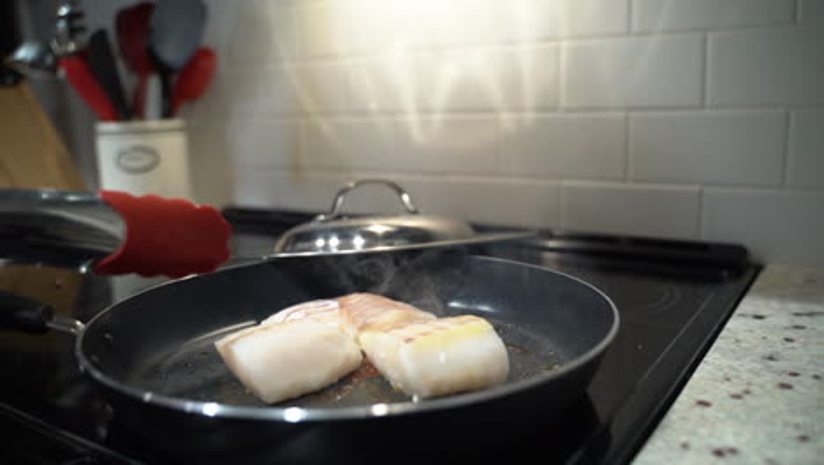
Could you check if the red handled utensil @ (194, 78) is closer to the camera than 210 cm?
yes
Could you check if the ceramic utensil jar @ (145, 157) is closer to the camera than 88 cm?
no
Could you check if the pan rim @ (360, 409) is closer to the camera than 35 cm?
no
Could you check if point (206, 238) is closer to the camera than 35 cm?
no
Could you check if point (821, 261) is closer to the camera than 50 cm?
no
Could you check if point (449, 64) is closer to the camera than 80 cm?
no
